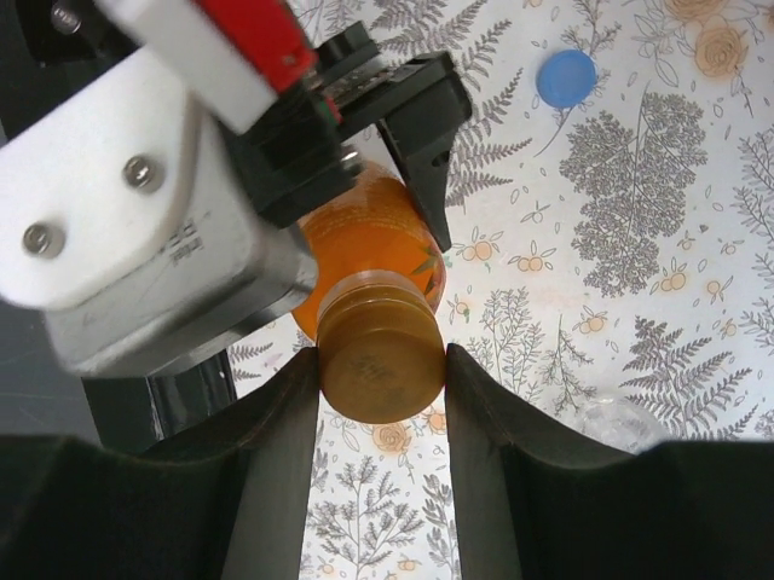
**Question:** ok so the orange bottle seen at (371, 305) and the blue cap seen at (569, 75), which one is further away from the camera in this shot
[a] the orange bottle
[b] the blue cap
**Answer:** b

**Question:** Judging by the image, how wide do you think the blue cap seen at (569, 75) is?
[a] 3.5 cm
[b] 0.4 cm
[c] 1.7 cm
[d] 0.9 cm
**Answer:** a

